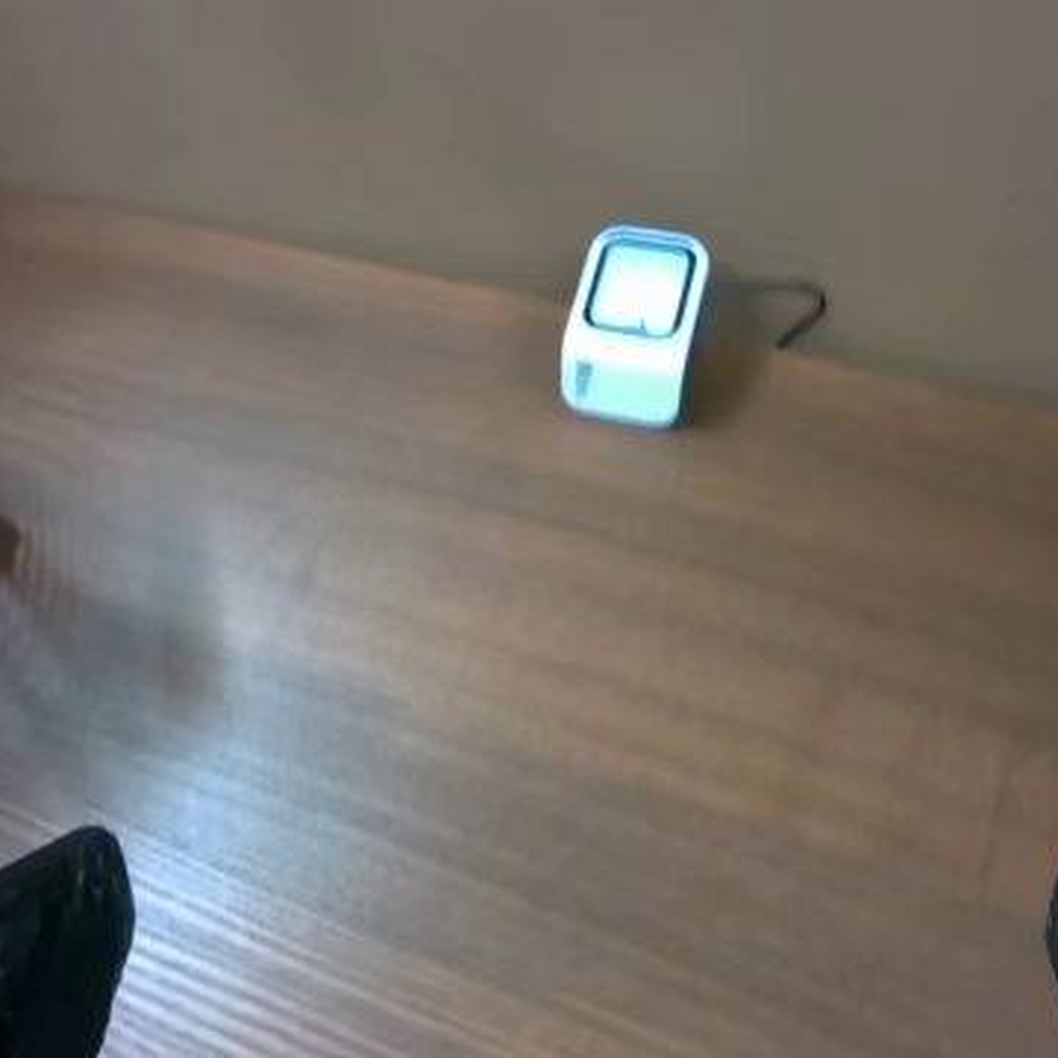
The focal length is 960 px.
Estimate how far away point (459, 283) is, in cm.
82.2
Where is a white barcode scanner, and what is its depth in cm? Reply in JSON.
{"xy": [636, 312], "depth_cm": 68.2}
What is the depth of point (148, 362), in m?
0.77
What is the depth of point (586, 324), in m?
0.68
